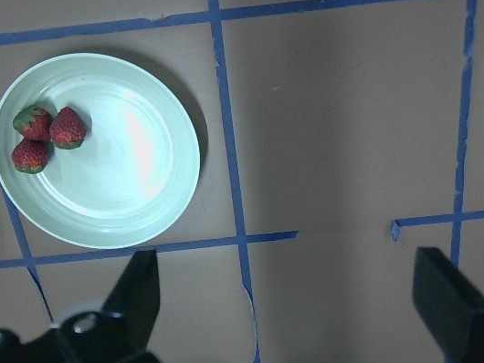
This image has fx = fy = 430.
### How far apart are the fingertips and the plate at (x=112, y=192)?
About 327 millimetres

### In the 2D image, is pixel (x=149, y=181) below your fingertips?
No

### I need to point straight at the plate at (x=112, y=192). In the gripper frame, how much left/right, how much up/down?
Left 166 millimetres, down 59 millimetres

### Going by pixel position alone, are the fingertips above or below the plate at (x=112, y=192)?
Below

